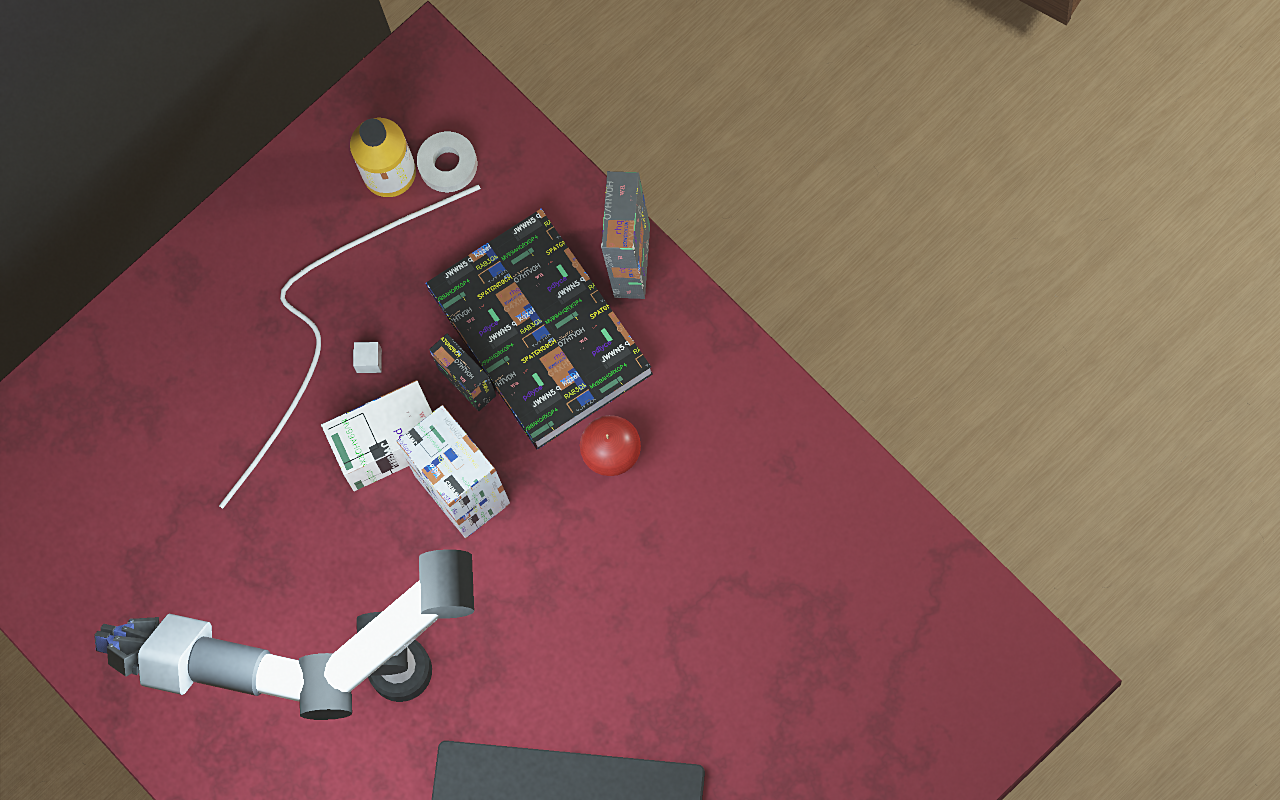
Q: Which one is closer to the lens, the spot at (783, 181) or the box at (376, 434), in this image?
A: The box at (376, 434).
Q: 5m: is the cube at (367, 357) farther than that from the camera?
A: No.
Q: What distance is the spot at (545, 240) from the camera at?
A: Roughly 3.93m.
